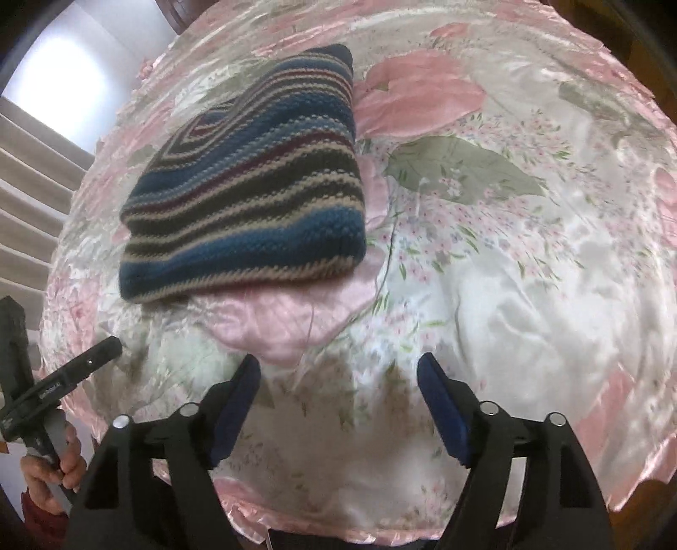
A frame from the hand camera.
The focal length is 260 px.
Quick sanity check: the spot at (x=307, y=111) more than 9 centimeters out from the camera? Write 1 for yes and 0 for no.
1

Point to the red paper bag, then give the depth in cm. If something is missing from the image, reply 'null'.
null

